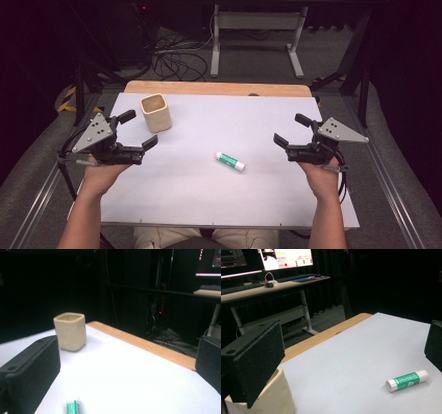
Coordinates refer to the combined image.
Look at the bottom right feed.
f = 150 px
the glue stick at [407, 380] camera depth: 31 centimeters
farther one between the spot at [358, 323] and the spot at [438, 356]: the spot at [358, 323]
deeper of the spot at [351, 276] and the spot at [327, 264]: the spot at [327, 264]
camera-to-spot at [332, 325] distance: 216 centimeters
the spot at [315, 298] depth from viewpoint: 250 centimeters
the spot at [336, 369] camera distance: 41 centimeters
